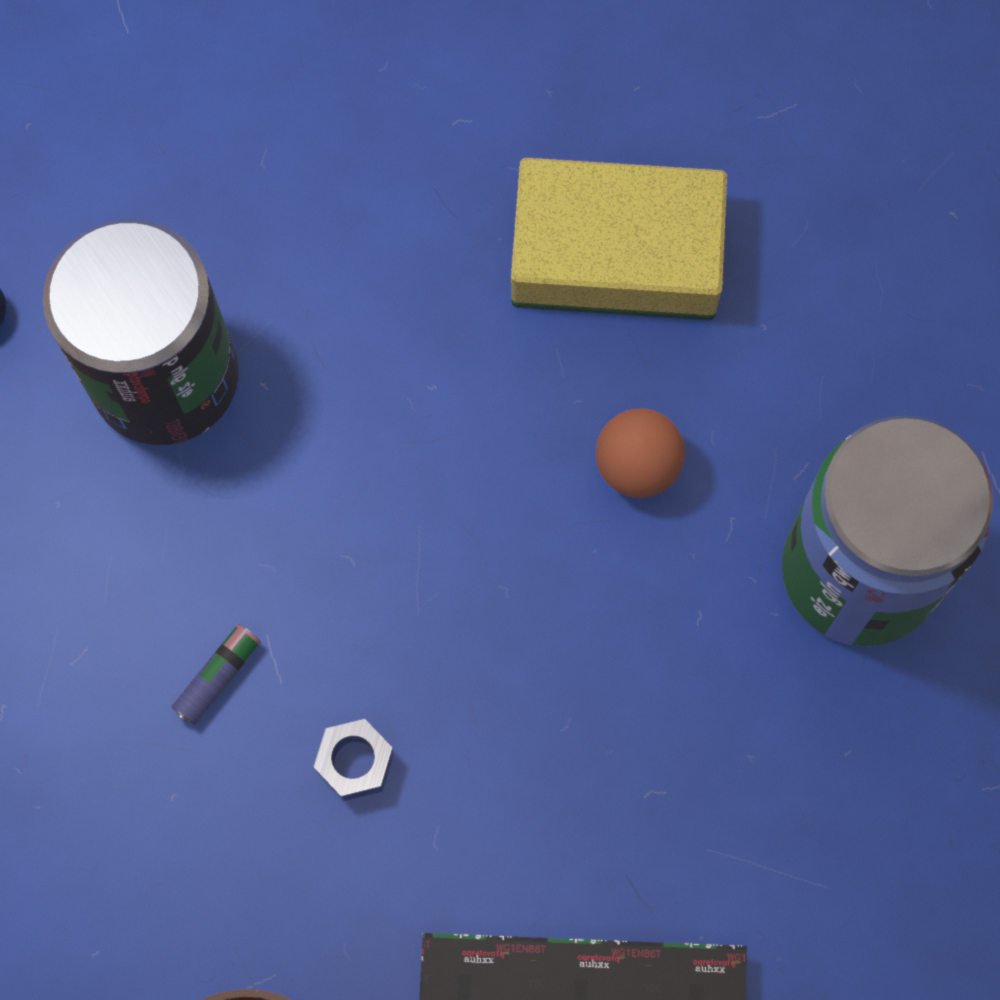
Prompt: What's the actual width across the jar at 887,530 in centimeters?
Response: A gripper closing on the jar at 887,530 needs an opening of about 7.4cm.

Prompt: Would you say the can at 142,330 is wider than 20cm?
Response: No

Prompt: Jaw opening for the ball at 640,453 in centimeters?
Response: The width across the ball at 640,453 works out to 4.2cm.

